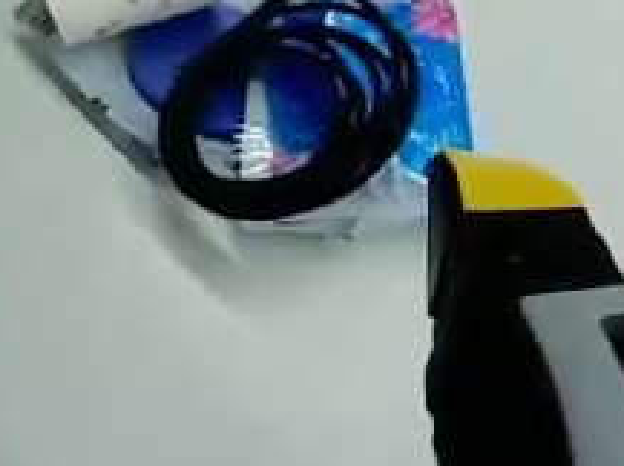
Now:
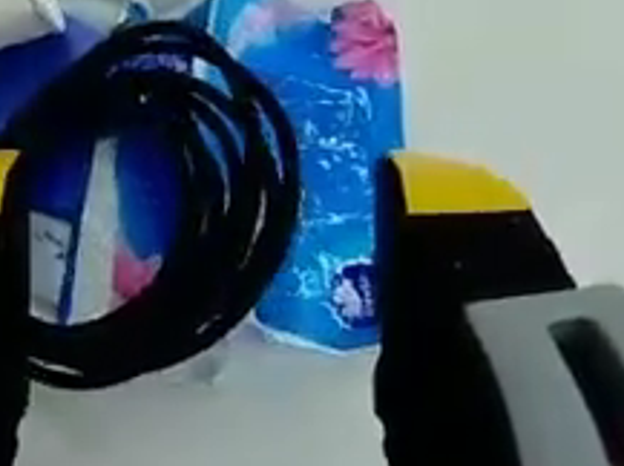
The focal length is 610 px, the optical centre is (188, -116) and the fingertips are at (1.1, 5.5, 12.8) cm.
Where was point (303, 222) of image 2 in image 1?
[415, 119]
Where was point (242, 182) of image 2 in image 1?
[381, 94]
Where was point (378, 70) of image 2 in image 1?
[444, 33]
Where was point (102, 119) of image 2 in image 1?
[255, 66]
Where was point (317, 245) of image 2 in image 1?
[421, 138]
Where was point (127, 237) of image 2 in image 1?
[282, 141]
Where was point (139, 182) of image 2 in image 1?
[291, 102]
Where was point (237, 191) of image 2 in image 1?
[377, 101]
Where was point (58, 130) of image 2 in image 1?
[221, 77]
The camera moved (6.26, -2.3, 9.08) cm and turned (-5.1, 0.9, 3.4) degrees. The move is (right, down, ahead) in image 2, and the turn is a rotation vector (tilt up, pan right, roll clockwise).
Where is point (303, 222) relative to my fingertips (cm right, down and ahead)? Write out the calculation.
In image 1: (415, 119)
Lens distortion: large, but it has little effect on this depth
Without the rotation = (415, 119) rotated by (5.1, -0.9, -3.4) degrees = (409, 45)
Parallax in y = 45 − 222 = -177 px
Pixels from centre = 45 − (-116) = 161 px
Depth = (focal length × move down − pixels from centre × move ahead) ÷ parallax = (610 × (-2.3) − 161 × 9.08) ÷ (-177) = (-1403 − 1461.88) ÷ (-177) = -2864.88 ÷ (-177) = 16.2 cm
Right of the camera ≈ 3.5 cm
Down from the camera ≈ 10.3 cm
Offset = (right, down, depth) − fingertips = (3.5, 10.3, 16.2) − (1.1, 5.5, 12.8) = (2.4, 4.8, 3.4) cm
If I closed now, would that point be between the fingertips? no
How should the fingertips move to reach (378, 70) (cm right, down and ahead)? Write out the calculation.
In image 1: (444, 33)
Lens distortion: large, but it has little effect on this depth
Without the rotation = (444, 33) rotated by (5.1, -0.9, -3.4) degrees = (435, -39)
Parallax in y = -39 − 70 = -109 px
Pixels from centre = -39 − (-116) = 77 px
Depth = (focal length × move down − pixels from centre × move ahead) ÷ parallax = (610 × (-2.3) − 77 × 9.08) ÷ (-109) = (-1403 − 699.16) ÷ (-109) = -2102.16 ÷ (-109) = 19.3 cm
Right of the camera ≈ 6.4 cm
Down from the camera ≈ 6.3 cm
Offset = (right, down, depth) − fingertips = (6.4, 6.3, 19.3) − (1.1, 5.5, 12.8) = (5.3, 0.8, 6.5) cm
If I closed now, would that point be between the fingertips? no
